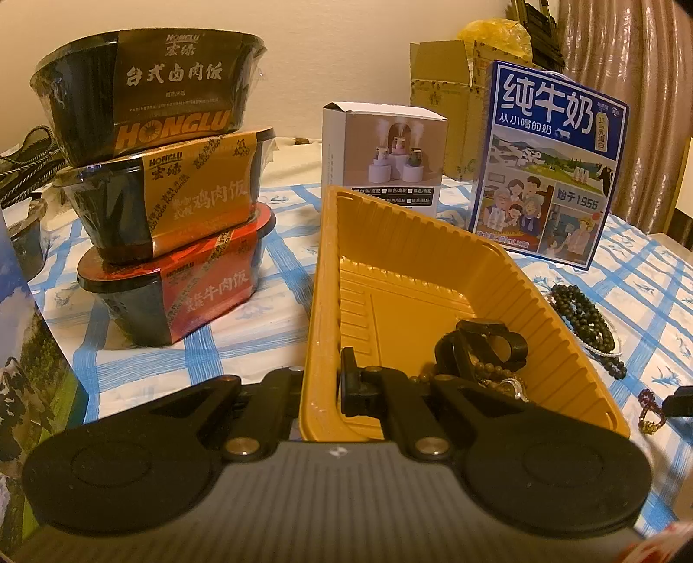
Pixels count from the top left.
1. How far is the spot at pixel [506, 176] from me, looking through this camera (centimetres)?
Roughly 40.3 centimetres
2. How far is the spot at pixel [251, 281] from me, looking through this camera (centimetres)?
Roughly 32.2 centimetres
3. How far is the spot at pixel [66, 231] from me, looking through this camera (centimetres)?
Roughly 45.5 centimetres
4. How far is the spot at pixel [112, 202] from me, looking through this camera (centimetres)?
Roughly 18.0 centimetres
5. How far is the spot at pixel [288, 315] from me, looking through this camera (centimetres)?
Roughly 30.8 centimetres
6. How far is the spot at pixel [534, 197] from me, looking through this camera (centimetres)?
Roughly 40.1 centimetres
